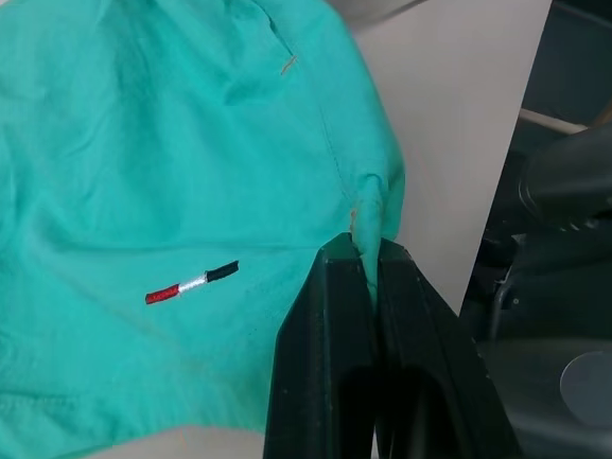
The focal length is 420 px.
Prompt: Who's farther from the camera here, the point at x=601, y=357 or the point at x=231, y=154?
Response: point at x=601, y=357

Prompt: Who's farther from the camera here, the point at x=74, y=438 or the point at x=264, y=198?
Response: point at x=74, y=438

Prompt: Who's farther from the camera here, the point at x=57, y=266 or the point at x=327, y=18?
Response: point at x=57, y=266

